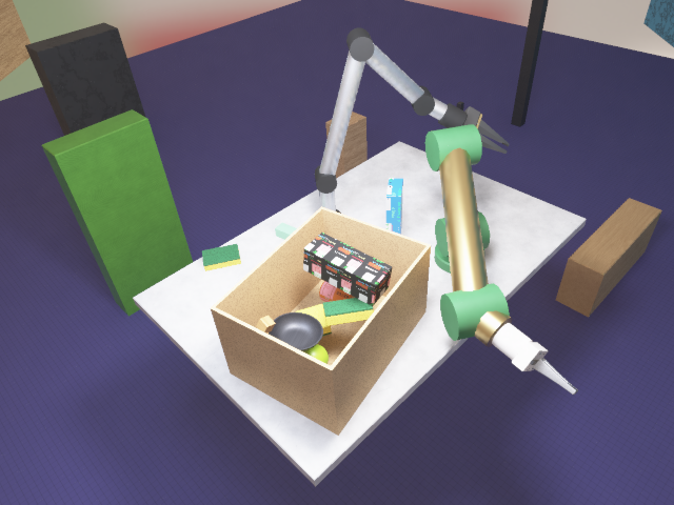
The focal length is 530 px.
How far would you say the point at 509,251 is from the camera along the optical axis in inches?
58.54

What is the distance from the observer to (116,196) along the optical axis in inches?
87.43

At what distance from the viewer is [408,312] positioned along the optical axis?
1.213 meters

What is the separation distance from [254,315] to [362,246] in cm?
31.4

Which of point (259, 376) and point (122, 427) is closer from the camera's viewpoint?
point (259, 376)

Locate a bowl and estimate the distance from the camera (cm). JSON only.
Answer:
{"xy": [297, 330], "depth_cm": 115.3}

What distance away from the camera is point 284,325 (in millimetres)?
1155

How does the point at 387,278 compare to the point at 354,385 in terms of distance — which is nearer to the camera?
the point at 354,385

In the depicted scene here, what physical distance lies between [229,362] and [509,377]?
138.6 centimetres

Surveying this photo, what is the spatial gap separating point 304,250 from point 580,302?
1.672 metres

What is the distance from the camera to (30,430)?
210.6 cm

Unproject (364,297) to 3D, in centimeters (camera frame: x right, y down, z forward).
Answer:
(6.1, 9.7, 115.7)

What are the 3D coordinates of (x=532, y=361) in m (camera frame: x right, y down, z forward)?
(0.374, 0.209, 1.018)

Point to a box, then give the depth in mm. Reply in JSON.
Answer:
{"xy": [347, 268], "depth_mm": 1145}

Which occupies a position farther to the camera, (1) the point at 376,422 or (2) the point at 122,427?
(2) the point at 122,427

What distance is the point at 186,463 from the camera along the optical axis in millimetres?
1964

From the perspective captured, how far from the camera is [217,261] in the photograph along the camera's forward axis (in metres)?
1.488

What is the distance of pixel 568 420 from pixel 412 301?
1.186 meters

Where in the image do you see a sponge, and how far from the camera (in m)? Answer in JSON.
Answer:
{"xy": [221, 257], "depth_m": 1.501}

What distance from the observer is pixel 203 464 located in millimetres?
1958
